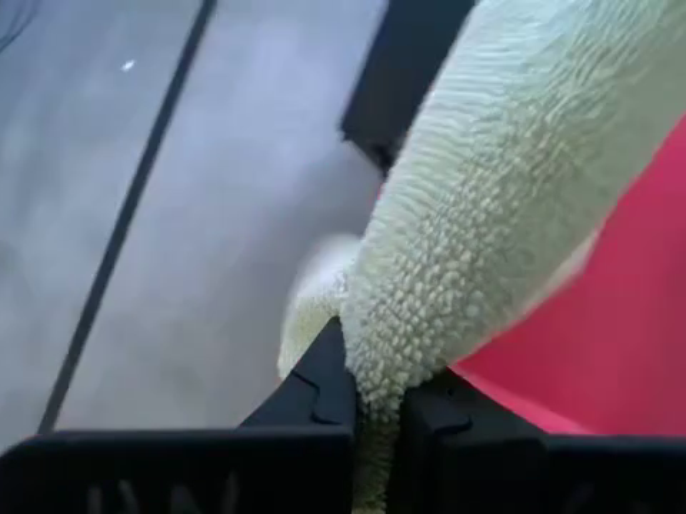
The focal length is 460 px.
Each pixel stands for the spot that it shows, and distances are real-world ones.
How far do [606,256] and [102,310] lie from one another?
165.9cm

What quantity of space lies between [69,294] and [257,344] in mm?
902

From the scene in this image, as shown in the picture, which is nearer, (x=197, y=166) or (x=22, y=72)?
(x=197, y=166)

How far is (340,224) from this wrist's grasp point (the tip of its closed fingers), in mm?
1130

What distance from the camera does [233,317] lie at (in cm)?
134.2

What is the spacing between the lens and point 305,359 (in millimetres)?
80

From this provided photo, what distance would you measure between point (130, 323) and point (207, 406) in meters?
0.421

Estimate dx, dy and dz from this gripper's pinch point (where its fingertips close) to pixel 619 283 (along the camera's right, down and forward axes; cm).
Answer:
(14.4, -0.6, 14.5)

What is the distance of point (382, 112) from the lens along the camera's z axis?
0.719 metres

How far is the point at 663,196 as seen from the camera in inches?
9.95

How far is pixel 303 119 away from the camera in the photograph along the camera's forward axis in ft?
4.443

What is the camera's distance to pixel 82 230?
1.724 m

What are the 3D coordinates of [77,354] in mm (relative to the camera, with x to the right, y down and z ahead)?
(-960, 354, 1623)

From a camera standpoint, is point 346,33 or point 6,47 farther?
point 6,47

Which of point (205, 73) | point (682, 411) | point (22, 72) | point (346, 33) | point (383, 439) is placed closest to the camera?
point (383, 439)

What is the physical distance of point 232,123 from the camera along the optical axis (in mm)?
1469

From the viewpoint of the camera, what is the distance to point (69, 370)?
162.5 cm

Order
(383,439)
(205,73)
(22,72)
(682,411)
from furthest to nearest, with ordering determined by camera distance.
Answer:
(22,72)
(205,73)
(682,411)
(383,439)

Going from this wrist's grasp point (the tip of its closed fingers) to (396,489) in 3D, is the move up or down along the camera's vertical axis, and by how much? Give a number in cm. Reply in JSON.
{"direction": "down", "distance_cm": 1.9}

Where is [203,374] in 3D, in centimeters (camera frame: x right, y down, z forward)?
(-41.6, 35.1, 135.6)

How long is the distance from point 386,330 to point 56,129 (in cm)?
224.5

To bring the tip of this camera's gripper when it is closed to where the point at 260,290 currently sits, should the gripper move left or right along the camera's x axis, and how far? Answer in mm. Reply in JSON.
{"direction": "left", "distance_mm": 242}

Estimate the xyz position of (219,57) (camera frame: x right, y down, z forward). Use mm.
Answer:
(-419, -673, 1547)

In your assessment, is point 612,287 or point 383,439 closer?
point 383,439

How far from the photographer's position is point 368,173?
4.019ft

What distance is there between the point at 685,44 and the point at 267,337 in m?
1.257

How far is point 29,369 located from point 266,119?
135.0cm
